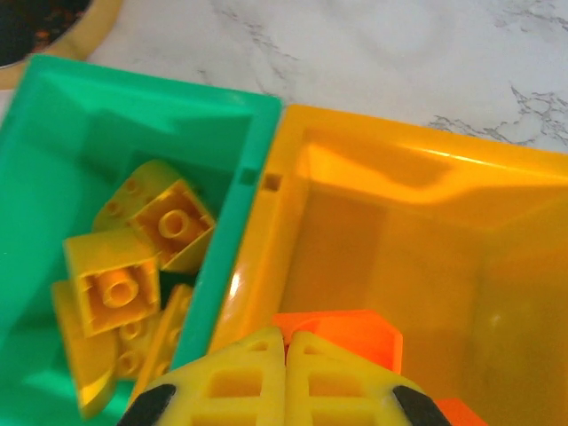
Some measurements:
camera-to-yellow-orange plastic bin at x=417, y=152 distance (cm): 13.0
more distant of the orange curved plastic brick at x=342, y=330 / point x=79, y=76: point x=79, y=76
nearer to lens (point x=504, y=23 / point x=20, y=119): point x=20, y=119
point x=234, y=149 distance from viewpoint (cm): 17.5
Euclidean distance the orange curved plastic brick at x=342, y=330 to the yellow-orange plastic bin at x=417, y=152 (cm): 7.2
